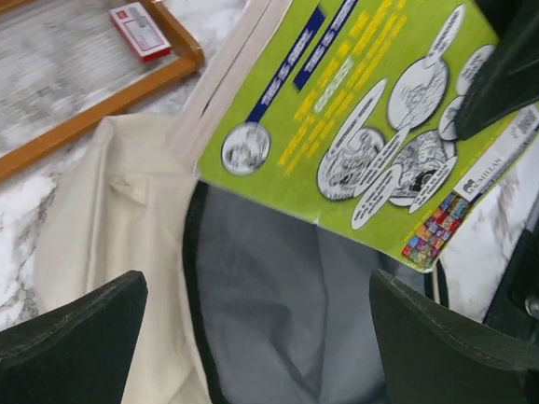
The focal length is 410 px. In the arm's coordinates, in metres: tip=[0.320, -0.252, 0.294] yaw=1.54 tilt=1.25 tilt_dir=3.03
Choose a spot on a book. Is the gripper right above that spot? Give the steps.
Book: pixel (325, 102)
Spot straight below the gripper: (210, 337)
Offset right in the image ≈ 0.029 m
Offset up in the image ≈ 0.082 m
Image right, in the arm's axes = (cos(yaw), sin(yaw)) = (cos(1.54), sin(1.54)) = (0.031, 1.000)
Image up, in the arm's axes = (-sin(yaw), cos(yaw)) = (-1.000, 0.031)
Move = offset right × image right + offset up × image up = 0.029 × (0.031, 1.000) + 0.082 × (-1.000, 0.031) = (-0.081, 0.032) m
Target = tip + move = (0.320, -0.252) + (-0.081, 0.032) = (0.239, -0.220) m
Length of the move = √((-0.081)² + 0.032²) = 0.087 m
Lined up (within 0.02 m)? 0.087 ≥ 0.02, so no
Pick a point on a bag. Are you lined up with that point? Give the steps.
Bag: pixel (262, 375)
Spot straight below the gripper: (210, 337)
Offset right in the image ≈ 0.043 m
Offset up in the image ≈ -0.030 m
Image right, in the arm's axes = (cos(yaw), sin(yaw)) = (cos(1.54), sin(1.54)) = (0.031, 1.000)
Image up, in the arm's axes = (-sin(yaw), cos(yaw)) = (-1.000, 0.031)
Move = offset right × image right + offset up × image up = 0.043 × (0.031, 1.000) + (-0.030) × (-1.000, 0.031) = (0.031, 0.042) m
Target = tip + move = (0.320, -0.252) + (0.031, 0.042) = (0.351, -0.210) m
Length of the move = √(0.031² + 0.042²) = 0.052 m
Lined up (within 0.02 m)? 0.052 ≥ 0.02, so no
